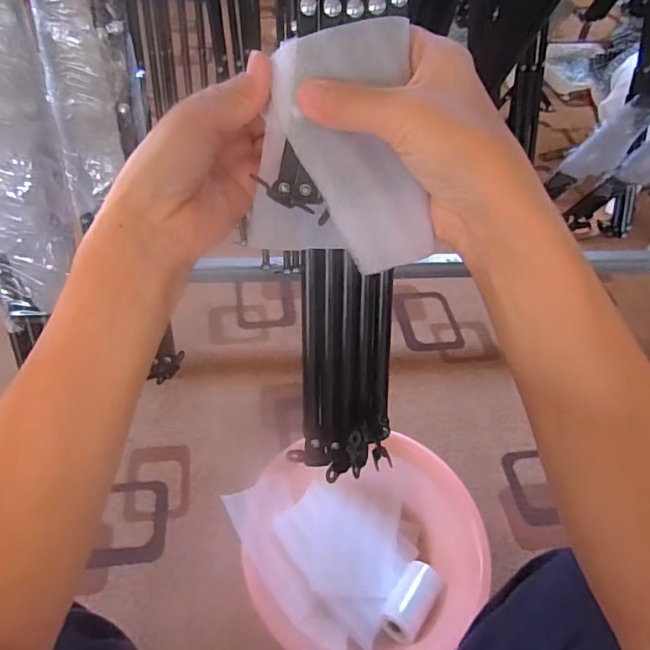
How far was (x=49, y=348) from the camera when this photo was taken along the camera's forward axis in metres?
0.23

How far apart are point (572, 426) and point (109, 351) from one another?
0.678 ft

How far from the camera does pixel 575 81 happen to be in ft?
7.00

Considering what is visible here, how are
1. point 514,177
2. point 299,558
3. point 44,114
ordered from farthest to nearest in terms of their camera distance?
point 299,558 → point 44,114 → point 514,177

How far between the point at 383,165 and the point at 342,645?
0.75 m

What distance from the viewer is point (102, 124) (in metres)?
0.30

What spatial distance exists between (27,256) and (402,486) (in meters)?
0.74

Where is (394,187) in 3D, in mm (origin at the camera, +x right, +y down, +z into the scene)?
(31, -63, 233)

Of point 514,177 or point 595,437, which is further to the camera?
point 595,437

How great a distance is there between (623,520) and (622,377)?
0.06 m

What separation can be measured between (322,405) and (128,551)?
74.5 centimetres

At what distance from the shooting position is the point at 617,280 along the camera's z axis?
1424mm

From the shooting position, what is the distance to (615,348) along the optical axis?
0.22 meters

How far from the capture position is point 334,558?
0.84 m

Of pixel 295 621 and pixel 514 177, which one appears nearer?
pixel 514 177

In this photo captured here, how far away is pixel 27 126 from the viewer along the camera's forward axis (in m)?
0.27

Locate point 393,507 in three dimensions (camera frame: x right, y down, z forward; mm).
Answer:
(114, 309, 897)

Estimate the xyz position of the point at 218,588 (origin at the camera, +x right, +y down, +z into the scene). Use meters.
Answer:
(-0.179, 0.436, 0.867)

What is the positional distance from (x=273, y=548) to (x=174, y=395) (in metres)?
0.39

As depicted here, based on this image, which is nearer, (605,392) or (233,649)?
(605,392)

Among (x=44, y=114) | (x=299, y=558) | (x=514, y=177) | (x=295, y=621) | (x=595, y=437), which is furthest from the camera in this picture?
(x=299, y=558)

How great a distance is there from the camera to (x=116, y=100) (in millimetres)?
304

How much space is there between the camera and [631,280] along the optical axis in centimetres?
141.3
